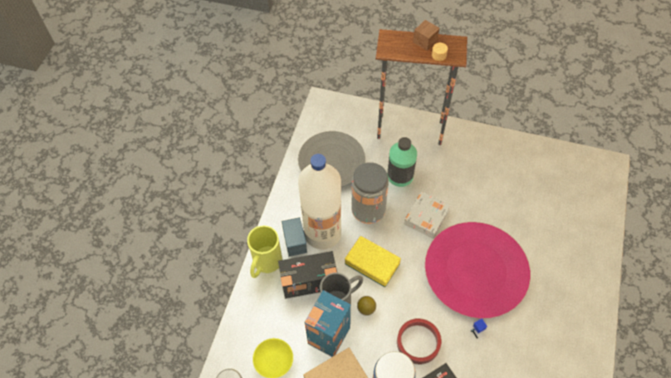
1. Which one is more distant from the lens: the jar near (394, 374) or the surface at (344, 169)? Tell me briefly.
I think the surface at (344, 169).
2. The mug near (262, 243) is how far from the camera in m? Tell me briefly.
It's 1.53m away.
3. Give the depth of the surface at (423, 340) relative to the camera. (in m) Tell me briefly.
Looks like 1.44m.
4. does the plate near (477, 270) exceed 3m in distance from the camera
No
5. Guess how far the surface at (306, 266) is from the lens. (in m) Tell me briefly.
Roughly 1.45m from the viewpoint.
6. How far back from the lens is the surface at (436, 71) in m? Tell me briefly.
2.85m.
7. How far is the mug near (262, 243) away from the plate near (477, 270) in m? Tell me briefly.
Somewhere around 0.49m.
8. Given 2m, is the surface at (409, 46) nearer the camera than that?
Yes
